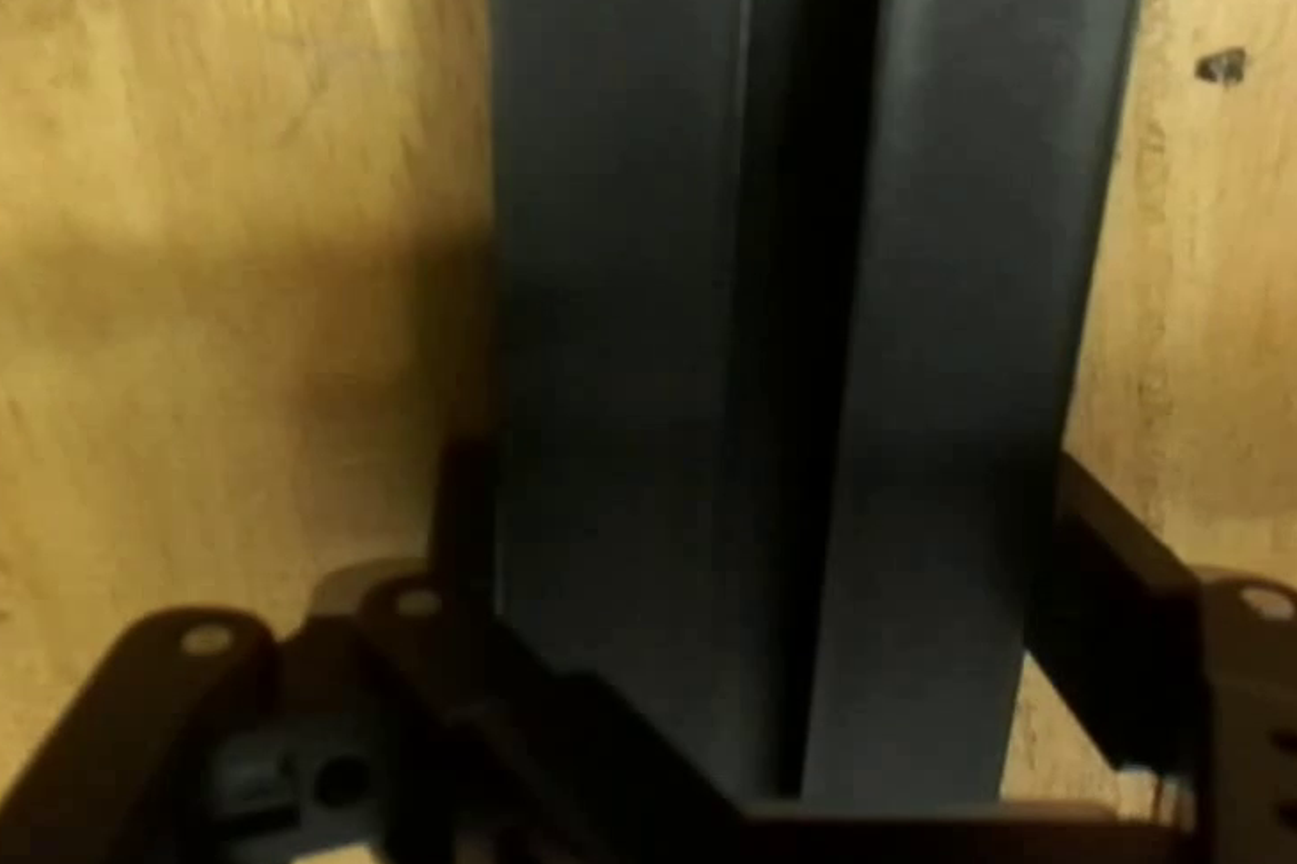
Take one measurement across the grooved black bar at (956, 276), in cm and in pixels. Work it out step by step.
Actual span ≈ 2.4 cm
Endpoints: (858, 260), (1084, 298)
Span in the image = √((1084 - 858)² + (298 - 260)²) = 229 px
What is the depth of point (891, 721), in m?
0.16
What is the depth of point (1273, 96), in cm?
15.0
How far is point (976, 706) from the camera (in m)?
0.15
